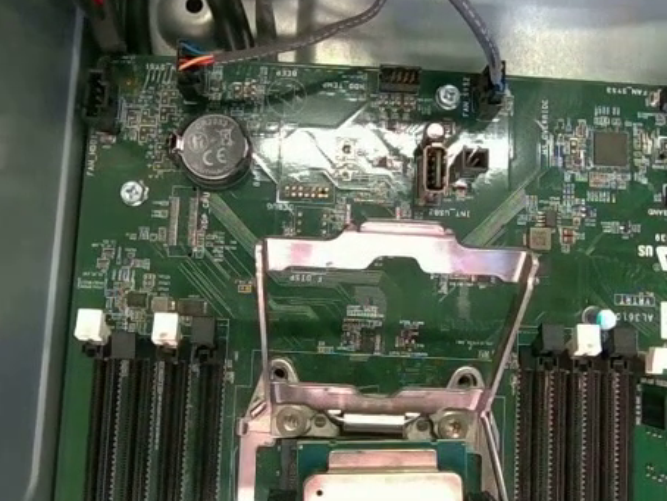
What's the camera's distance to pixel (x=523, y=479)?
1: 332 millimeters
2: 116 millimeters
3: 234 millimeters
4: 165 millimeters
4

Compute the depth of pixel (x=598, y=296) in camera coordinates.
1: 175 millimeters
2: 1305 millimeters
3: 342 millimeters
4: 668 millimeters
1

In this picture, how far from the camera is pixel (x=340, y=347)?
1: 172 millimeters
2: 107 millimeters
1

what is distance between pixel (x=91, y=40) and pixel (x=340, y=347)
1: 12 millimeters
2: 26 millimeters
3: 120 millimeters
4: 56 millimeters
3

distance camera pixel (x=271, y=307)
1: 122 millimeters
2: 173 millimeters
2

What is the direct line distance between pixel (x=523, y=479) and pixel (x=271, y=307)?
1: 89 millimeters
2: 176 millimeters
1

